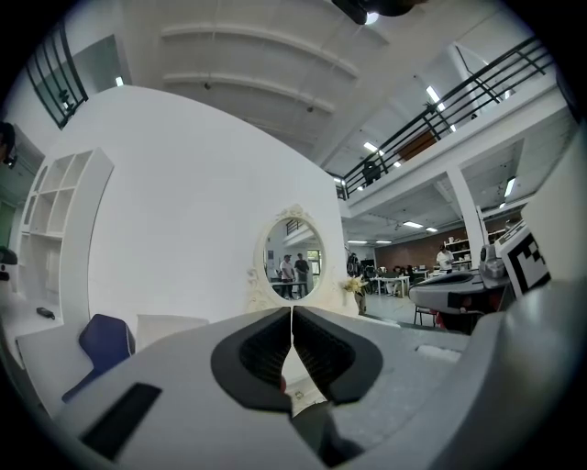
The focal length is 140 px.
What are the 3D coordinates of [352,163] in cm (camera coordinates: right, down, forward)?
(230.1, -276.0, 470.6)

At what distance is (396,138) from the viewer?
2.43 meters

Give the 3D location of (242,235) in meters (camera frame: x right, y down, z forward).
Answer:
(-0.303, -0.003, 0.816)

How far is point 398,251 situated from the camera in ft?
18.64

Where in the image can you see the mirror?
[294,261]

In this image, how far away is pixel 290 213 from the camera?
3.104ft

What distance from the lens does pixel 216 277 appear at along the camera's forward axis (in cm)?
71.1

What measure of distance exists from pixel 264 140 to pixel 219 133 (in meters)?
0.39

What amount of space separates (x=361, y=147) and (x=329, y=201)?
455.0 cm

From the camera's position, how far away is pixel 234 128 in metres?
0.98

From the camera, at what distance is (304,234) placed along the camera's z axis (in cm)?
101.1

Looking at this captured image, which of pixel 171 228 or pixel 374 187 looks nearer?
pixel 171 228

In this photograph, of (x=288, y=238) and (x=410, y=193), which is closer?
(x=288, y=238)

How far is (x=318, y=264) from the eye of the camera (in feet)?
3.29

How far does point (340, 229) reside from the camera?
1.17m

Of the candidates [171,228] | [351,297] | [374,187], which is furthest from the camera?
[374,187]

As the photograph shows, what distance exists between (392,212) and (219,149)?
4.62 meters

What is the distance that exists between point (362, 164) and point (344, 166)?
1608 mm
